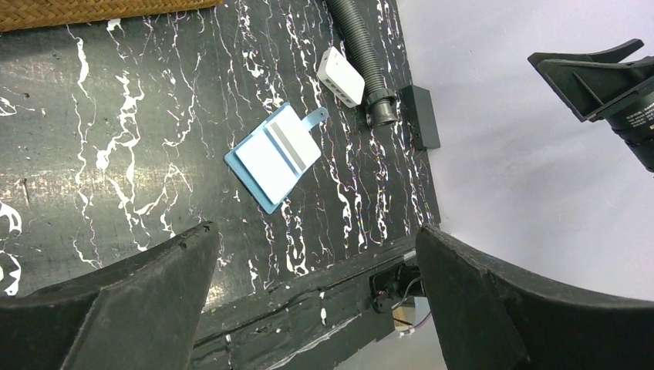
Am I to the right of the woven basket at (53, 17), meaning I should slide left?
yep
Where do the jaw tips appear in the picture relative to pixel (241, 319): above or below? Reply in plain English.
In the picture, the jaw tips are above pixel (241, 319).
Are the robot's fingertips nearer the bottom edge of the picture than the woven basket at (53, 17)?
Yep.
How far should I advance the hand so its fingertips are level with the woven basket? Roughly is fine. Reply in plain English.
To be level with the woven basket, the gripper must still advance 0.24 m.
